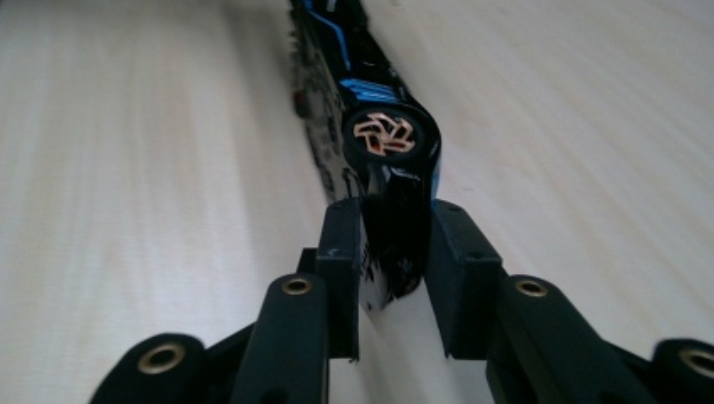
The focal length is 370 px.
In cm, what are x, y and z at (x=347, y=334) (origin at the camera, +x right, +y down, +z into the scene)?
(-0.2, 2.6, 7.3)

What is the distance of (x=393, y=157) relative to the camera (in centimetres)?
8.5

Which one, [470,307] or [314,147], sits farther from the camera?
[314,147]

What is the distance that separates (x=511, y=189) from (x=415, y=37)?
0.444 ft

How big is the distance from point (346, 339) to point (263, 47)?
0.209m

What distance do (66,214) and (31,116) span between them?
0.234ft

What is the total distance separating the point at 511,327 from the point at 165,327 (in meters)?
0.115

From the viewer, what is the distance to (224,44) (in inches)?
9.10

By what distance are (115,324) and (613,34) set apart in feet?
1.168

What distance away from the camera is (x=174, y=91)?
201 mm

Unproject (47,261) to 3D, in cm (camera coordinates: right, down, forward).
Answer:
(-11.7, 2.3, 13.8)

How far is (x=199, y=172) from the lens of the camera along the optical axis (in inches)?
6.62

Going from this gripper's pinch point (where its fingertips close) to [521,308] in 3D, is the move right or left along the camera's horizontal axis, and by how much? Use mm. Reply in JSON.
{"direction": "right", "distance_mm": 19}

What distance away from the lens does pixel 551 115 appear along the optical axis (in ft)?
0.690

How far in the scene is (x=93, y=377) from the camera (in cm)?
11.6

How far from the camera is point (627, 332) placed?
0.137 meters

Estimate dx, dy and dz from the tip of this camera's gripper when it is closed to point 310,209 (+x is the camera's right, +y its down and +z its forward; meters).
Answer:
(-0.029, -0.003, 0.048)

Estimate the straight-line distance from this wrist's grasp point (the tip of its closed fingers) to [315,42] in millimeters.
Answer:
66

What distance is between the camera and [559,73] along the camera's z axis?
23.8 cm

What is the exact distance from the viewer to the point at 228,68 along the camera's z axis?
216 mm

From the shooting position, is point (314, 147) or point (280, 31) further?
point (280, 31)

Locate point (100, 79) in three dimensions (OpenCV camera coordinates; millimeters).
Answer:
(-143, -68, 203)

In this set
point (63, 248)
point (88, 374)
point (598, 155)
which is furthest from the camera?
point (598, 155)

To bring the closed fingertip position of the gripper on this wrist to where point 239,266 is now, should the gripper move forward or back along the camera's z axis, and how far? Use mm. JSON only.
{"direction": "forward", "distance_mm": 30}

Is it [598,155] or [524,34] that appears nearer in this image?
[598,155]

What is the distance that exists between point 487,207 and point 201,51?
192 mm

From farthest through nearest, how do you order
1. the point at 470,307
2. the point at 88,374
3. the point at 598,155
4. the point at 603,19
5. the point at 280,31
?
the point at 603,19 → the point at 280,31 → the point at 598,155 → the point at 88,374 → the point at 470,307
